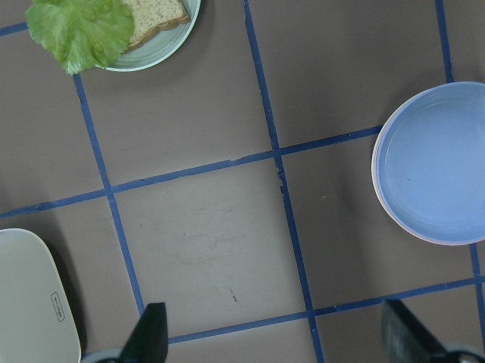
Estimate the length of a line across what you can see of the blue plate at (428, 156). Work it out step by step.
Physical size: about 19.7 cm
Opposite edges: (428, 90), (428, 240)
Apparent size = 240 - 90 = 150 px
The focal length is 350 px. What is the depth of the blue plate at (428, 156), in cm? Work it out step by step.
Depth = focal length * physical size / apparent size = 350 * 19.7 / 150 = 46.0 cm
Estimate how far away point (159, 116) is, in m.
0.484
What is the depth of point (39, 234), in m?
0.511
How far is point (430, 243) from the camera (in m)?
0.494
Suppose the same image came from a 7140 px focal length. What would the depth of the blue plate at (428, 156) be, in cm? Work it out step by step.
Depth = focal length * physical size / apparent size = 7140 * 19.7 / 150 = 937.7 cm
